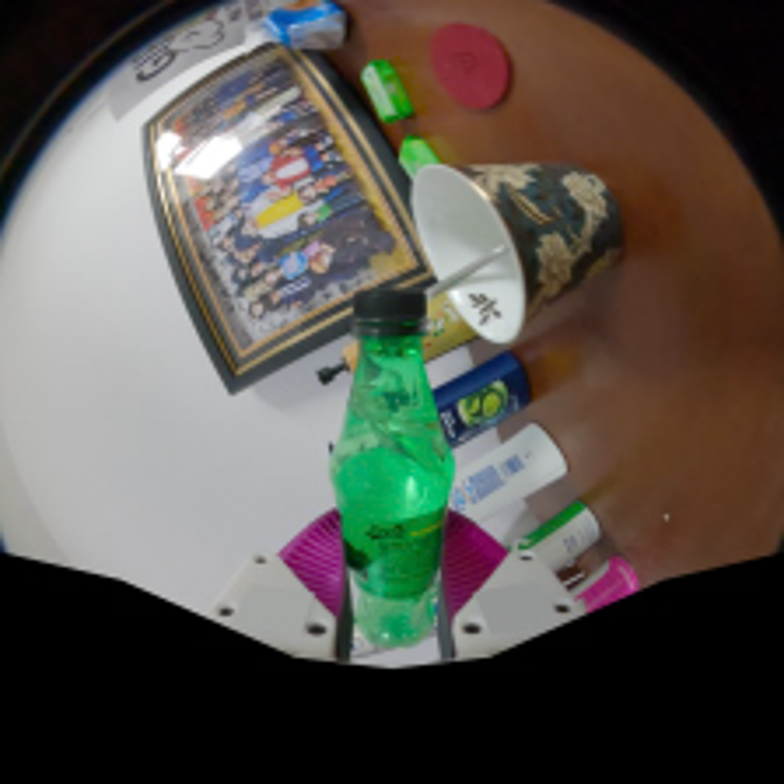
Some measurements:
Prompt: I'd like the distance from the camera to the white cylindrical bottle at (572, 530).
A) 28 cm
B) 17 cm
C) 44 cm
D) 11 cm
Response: A

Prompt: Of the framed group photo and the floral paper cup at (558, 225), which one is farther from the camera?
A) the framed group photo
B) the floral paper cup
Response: A

